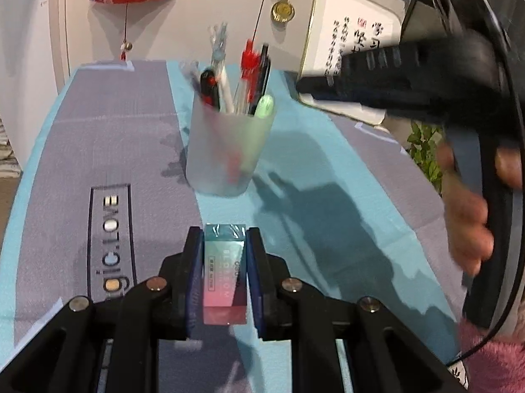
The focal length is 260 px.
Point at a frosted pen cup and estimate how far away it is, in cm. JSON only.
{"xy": [227, 144], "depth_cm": 20.2}
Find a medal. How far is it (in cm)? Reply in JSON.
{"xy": [283, 11], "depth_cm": 59.2}
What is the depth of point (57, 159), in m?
0.233
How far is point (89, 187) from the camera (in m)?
0.221
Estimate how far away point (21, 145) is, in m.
0.638
